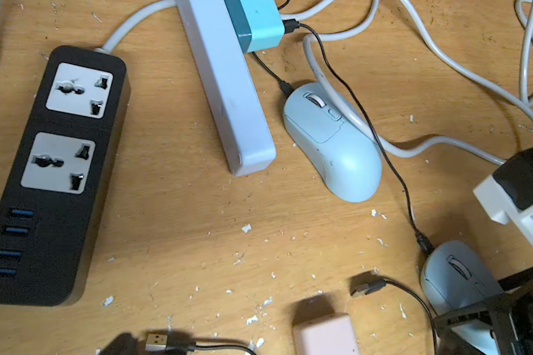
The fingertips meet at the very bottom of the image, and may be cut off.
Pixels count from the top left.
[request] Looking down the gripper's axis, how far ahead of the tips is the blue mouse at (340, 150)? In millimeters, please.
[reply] Around 187 mm forward.
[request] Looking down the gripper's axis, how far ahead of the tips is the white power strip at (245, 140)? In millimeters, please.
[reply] Around 155 mm forward.
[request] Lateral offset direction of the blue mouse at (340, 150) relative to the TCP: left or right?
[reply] For the blue mouse at (340, 150), it's right.
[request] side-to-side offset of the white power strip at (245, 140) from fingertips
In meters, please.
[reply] Estimate: 0.024 m to the left.
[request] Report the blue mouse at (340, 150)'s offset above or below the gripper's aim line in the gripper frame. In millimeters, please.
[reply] Shift 34 mm down.
